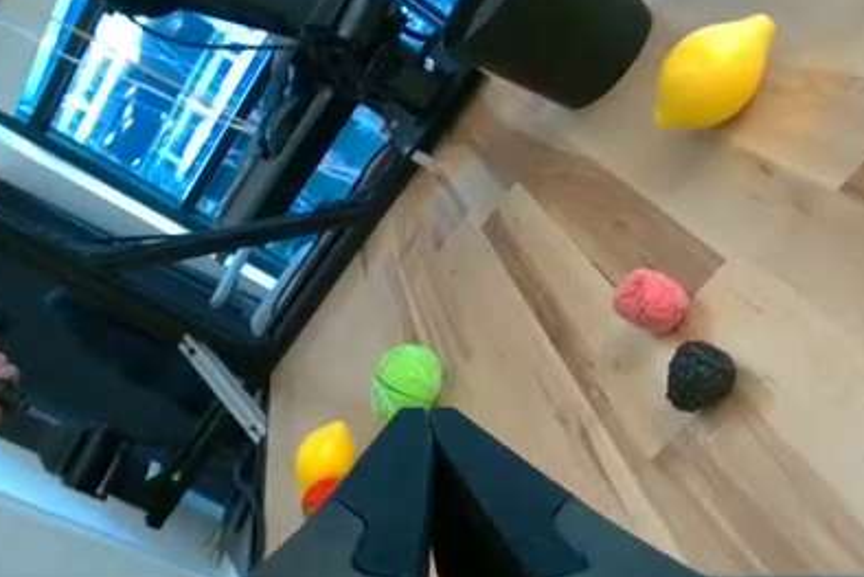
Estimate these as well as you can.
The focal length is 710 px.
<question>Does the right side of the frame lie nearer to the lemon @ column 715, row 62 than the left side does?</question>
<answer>yes</answer>
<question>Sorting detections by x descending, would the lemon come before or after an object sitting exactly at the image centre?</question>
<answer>before</answer>
